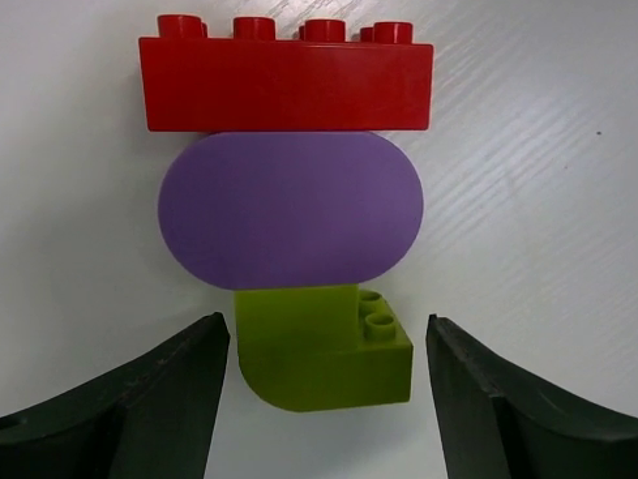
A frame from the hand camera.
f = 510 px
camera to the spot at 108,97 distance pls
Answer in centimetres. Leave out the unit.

13.7

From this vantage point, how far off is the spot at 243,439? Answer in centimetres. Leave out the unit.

17.5

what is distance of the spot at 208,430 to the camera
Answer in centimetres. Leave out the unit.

13.1

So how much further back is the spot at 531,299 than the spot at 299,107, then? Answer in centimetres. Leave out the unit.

5.8

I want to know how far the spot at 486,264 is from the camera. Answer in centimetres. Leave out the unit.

16.6

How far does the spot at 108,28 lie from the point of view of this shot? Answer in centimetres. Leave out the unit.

13.2

